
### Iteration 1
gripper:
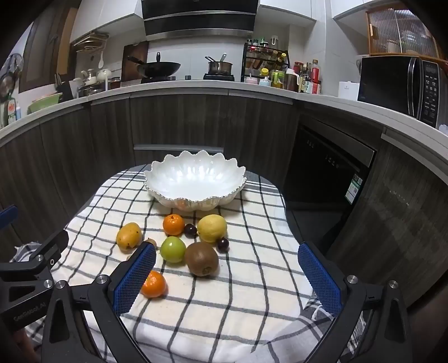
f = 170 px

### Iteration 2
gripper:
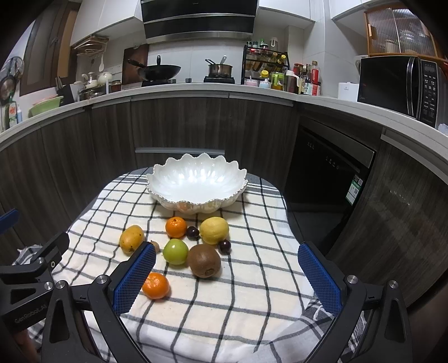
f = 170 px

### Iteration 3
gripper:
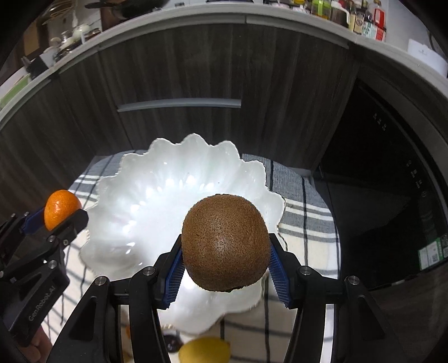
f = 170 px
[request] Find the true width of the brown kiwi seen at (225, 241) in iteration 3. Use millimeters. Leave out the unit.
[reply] 52
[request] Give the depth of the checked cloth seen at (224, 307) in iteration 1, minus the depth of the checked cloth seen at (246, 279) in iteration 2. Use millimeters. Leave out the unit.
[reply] -53
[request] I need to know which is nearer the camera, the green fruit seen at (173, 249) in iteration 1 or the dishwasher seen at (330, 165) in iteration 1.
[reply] green fruit
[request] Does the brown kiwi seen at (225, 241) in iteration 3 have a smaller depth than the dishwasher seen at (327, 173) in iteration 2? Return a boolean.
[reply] true
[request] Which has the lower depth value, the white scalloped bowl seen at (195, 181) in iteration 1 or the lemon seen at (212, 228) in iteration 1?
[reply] lemon
